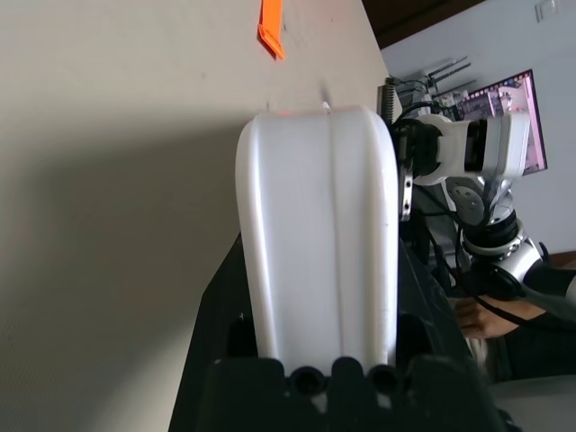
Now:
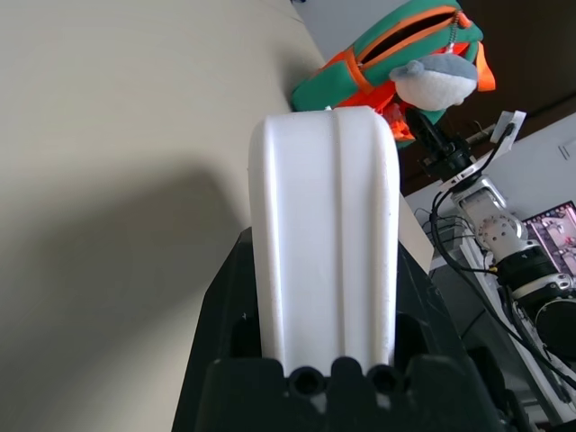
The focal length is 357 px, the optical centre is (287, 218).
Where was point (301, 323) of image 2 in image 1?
moved
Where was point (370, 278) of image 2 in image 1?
moved
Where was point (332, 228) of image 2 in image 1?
moved
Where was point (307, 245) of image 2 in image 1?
moved
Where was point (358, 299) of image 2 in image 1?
moved
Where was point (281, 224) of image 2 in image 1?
moved
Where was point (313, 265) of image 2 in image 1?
moved
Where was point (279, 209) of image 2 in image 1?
moved
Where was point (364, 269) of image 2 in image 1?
moved
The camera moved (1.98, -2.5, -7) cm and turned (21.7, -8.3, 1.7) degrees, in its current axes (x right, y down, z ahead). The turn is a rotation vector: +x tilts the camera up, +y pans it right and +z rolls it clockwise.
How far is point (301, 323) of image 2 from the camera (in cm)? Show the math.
Match in image 1: it moved, so can't triangulate
Depth ≈ 7.4 cm
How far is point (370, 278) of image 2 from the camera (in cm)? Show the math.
Match in image 1: it moved, so can't triangulate
Depth ≈ 7.3 cm
